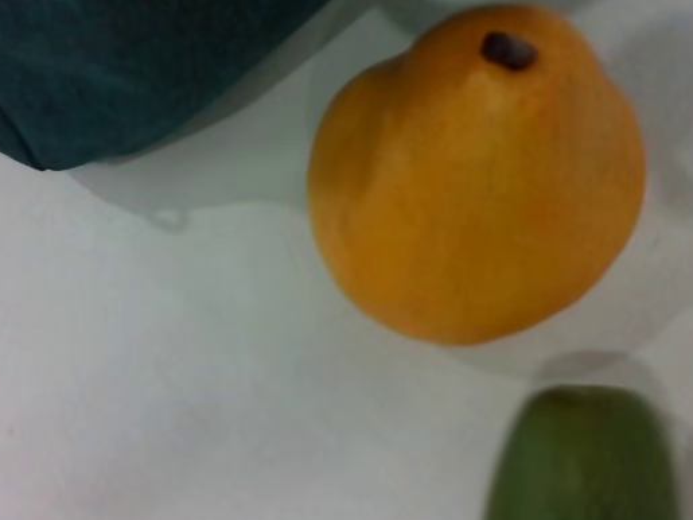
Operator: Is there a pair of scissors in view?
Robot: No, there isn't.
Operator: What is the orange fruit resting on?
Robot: A plain whitish surface.
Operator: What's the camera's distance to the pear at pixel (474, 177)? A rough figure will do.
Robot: Approximately 0.13 m
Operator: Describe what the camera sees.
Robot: A rounded yellow-orange fruit that looks like a pear, with a dark stem, rests on a plain whitish surface. Part of a dark teal item shows at the top left, and the blurry end of a green object is at the bottom right.
